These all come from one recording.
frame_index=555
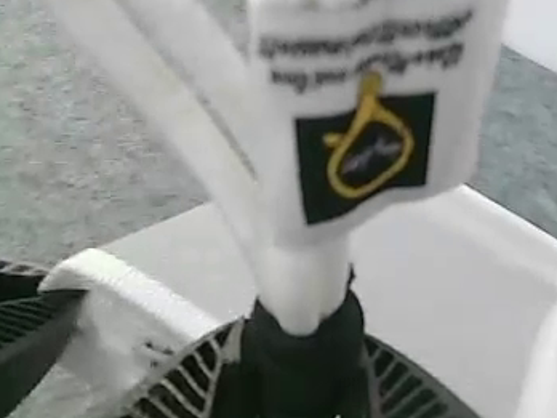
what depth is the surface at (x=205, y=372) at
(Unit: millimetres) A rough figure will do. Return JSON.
{"answer_mm": 115}
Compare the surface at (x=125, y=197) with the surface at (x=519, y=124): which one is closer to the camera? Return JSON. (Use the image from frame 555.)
{"answer": "surface at (x=125, y=197)"}
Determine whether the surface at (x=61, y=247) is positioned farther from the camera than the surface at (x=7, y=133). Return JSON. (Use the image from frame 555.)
{"answer": false}
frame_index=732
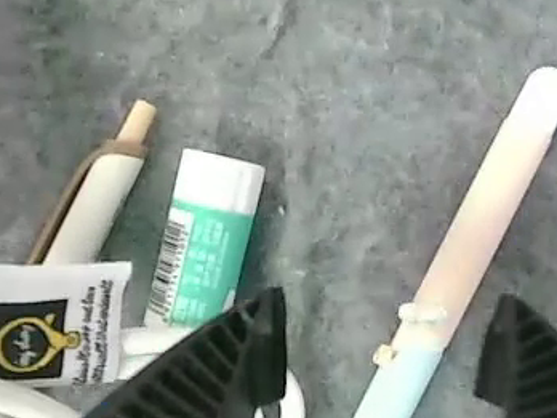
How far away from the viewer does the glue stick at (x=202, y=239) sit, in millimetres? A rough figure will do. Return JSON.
{"answer_mm": 167}
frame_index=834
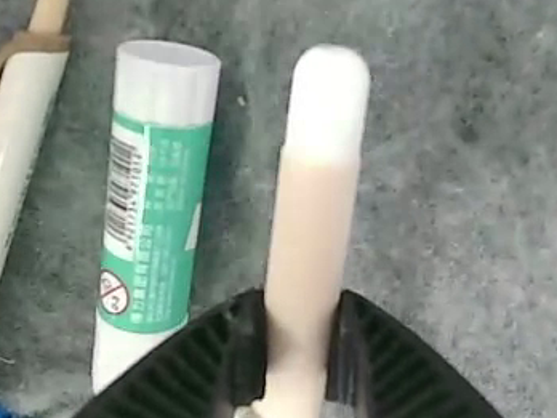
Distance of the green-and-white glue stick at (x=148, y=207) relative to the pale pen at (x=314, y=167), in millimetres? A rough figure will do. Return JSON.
{"answer_mm": 46}
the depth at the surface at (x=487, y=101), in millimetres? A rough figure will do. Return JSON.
{"answer_mm": 150}
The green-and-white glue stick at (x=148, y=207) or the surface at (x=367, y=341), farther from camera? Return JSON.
{"answer": "green-and-white glue stick at (x=148, y=207)"}
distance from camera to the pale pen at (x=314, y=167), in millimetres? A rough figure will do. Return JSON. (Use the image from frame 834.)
{"answer_mm": 117}
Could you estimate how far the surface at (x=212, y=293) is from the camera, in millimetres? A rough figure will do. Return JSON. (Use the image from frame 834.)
{"answer_mm": 175}
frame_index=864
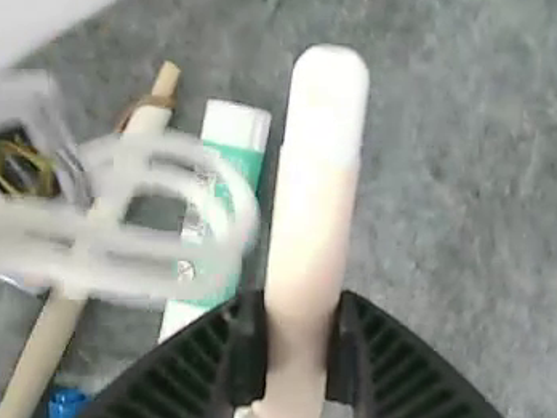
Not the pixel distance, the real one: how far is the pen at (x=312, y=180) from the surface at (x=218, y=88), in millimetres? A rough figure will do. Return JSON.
{"answer_mm": 120}
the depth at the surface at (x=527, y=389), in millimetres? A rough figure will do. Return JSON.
{"answer_mm": 219}
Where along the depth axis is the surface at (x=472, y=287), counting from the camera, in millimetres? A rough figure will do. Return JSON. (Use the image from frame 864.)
{"answer_mm": 221}
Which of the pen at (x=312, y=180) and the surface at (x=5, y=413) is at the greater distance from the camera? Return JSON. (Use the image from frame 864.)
{"answer": "surface at (x=5, y=413)"}
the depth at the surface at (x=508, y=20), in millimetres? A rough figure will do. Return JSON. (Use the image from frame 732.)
{"answer_mm": 176}
